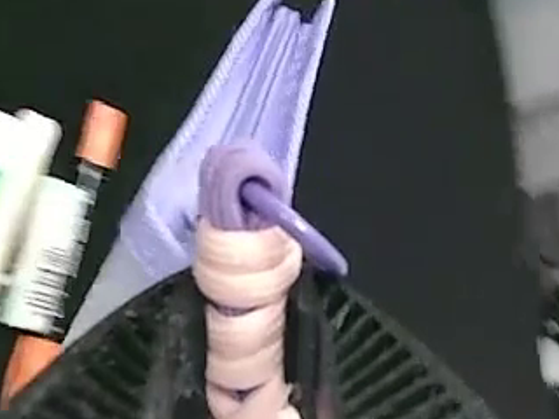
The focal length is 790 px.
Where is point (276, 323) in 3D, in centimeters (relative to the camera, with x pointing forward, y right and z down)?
(12.6, 0.0, 1.8)

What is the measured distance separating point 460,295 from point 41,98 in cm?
26.3

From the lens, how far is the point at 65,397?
0.098 metres

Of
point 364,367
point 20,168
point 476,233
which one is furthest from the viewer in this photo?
point 476,233

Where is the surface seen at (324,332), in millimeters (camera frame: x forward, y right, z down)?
(111, 6, 17)

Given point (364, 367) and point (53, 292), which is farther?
point (53, 292)

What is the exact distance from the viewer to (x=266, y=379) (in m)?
0.129

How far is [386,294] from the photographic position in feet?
1.426

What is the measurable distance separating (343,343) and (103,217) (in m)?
0.254

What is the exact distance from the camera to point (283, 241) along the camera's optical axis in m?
0.123

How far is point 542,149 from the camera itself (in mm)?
649

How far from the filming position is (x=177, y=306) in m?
0.118

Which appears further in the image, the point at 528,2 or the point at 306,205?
the point at 528,2

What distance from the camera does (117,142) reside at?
35.0 centimetres

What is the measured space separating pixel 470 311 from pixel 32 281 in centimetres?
25.9

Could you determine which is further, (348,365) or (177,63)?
(177,63)

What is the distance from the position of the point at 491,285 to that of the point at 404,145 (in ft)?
0.356

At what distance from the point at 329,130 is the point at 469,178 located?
10.6cm

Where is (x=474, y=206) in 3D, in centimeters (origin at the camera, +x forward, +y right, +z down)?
(47.0, 11.6, -0.2)

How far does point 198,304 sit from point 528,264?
41.3cm

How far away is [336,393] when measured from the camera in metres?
0.101

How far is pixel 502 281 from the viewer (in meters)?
0.485

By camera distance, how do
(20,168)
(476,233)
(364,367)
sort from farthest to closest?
(476,233)
(20,168)
(364,367)
